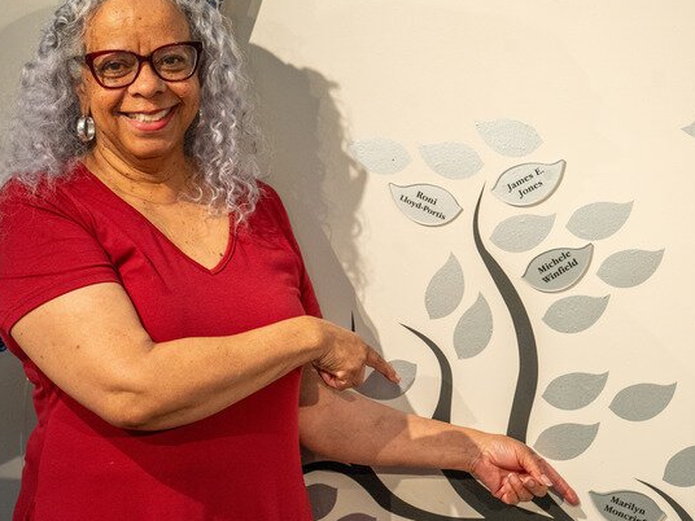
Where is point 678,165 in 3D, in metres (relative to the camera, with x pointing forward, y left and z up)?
(2.28, -0.75, 0.22)

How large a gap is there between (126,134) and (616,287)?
3.80 ft

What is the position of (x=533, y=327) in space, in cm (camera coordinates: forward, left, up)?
(239, -44, -16)

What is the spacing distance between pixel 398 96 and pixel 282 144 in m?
0.31

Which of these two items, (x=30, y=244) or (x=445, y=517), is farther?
(x=445, y=517)

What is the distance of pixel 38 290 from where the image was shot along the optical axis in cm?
179

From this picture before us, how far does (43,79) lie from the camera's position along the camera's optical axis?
6.67 feet

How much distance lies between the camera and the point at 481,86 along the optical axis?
93.1 inches

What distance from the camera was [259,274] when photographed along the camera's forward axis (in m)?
2.03

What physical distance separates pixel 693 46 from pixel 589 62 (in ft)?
0.75

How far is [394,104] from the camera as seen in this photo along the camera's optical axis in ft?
7.92

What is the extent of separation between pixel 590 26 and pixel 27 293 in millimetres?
1367

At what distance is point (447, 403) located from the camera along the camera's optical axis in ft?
8.03

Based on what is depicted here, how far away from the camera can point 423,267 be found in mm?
2432

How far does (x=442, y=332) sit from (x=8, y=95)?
123 cm

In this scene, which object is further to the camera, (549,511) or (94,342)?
(549,511)

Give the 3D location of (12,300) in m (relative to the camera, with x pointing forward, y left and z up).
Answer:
(1.81, 0.60, -0.07)

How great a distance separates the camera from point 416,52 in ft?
7.84

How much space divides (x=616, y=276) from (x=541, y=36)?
0.58 meters

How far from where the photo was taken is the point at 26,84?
207cm

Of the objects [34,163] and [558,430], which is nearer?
[34,163]
